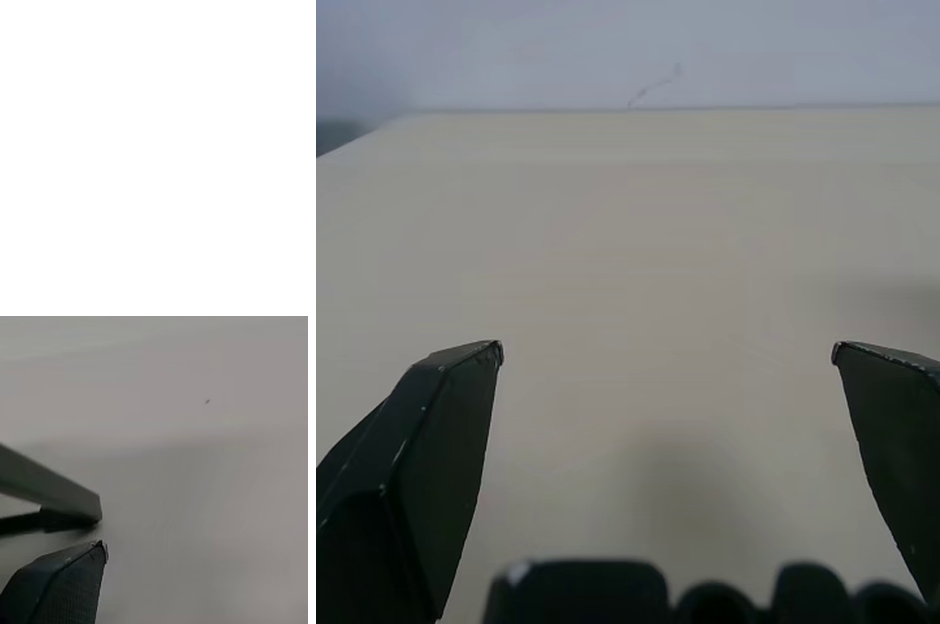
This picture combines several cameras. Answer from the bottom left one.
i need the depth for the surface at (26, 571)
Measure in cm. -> 8.1 cm
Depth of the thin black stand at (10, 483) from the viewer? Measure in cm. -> 13.3 cm
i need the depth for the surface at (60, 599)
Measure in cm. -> 7.9 cm
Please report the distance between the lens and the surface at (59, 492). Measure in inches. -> 6.3 in
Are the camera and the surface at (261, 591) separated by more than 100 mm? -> yes
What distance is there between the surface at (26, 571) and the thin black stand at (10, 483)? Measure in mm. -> 56 mm
